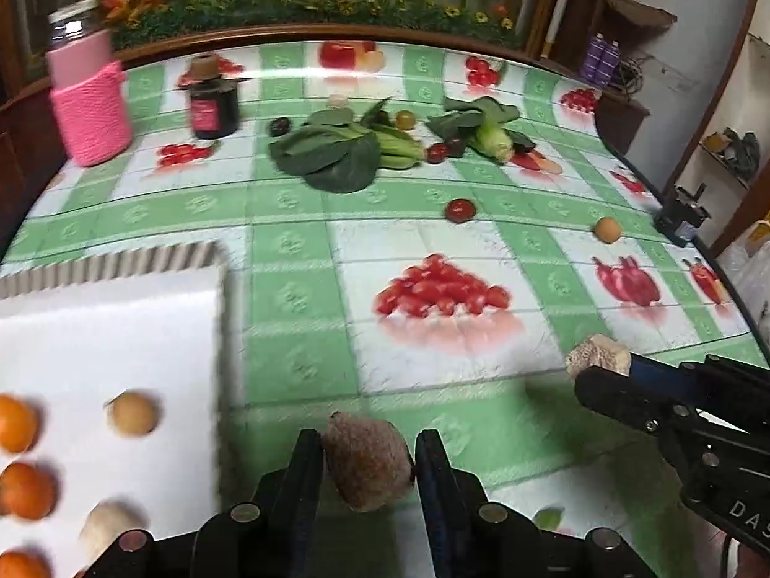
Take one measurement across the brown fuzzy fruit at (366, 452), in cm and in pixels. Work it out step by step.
Actual size ~ 3.0 cm
Opposite edges: (356, 413), (380, 508)
Size in the image = sqrt((380 - 356)**2 + (508 - 413)**2) = 98 px
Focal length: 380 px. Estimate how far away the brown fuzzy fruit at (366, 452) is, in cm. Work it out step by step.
Distance = focal length * actual size / size in the image = 380 * 3.0 / 98 = 11.6 cm
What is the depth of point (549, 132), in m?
0.47
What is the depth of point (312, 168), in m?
0.30
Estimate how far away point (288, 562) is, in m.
0.07
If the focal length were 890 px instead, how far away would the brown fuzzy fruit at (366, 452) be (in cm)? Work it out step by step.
Distance = focal length * actual size / size in the image = 890 * 3.0 / 98 = 27.2 cm
